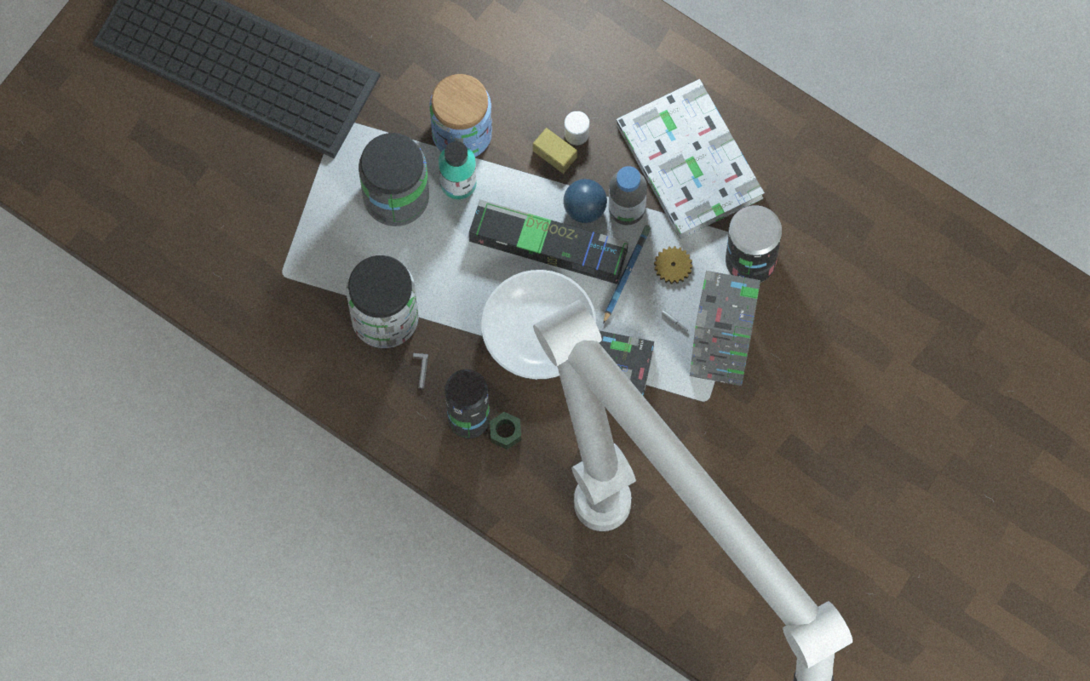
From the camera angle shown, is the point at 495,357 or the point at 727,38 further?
the point at 727,38

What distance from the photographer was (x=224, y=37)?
4.541 meters

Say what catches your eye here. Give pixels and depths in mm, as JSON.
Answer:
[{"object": "bowl", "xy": [519, 316], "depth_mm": 4434}, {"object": "jar", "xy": [393, 180], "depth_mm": 4361}]

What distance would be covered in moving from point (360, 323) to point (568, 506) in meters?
0.349

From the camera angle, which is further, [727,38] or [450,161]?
[727,38]

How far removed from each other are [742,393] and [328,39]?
2.384ft

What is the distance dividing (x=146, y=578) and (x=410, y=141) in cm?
101.1

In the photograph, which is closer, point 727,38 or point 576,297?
point 576,297

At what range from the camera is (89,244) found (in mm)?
4472

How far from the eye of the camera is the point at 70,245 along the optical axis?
4.472 meters

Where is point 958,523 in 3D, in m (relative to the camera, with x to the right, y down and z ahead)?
(0.520, 0.231, 4.351)

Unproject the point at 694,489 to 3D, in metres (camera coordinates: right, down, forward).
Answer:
(0.169, 0.168, 3.911)

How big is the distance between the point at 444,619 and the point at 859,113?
1010 millimetres

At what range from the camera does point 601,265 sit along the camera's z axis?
442.2cm

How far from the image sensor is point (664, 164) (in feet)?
14.693

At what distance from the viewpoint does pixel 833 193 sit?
14.725 ft

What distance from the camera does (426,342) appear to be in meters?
4.429

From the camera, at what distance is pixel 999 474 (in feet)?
14.340
